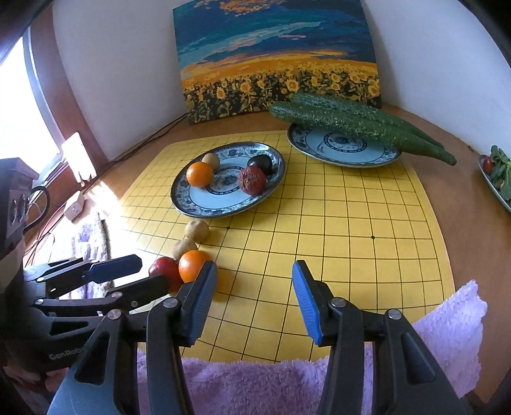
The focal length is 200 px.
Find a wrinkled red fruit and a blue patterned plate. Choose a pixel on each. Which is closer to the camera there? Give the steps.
Wrinkled red fruit: pixel (251, 179), depth ≈ 19.7 cm
Blue patterned plate: pixel (222, 198), depth ≈ 22.4 cm
Comparison: 19.7 < 22.4
Closer to the camera: wrinkled red fruit
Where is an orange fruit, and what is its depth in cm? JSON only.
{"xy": [199, 173], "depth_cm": 22.7}
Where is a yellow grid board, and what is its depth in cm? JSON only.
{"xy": [364, 229], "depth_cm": 16.4}
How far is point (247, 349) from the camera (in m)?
0.118
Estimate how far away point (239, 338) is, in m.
0.125
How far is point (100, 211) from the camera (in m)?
0.291
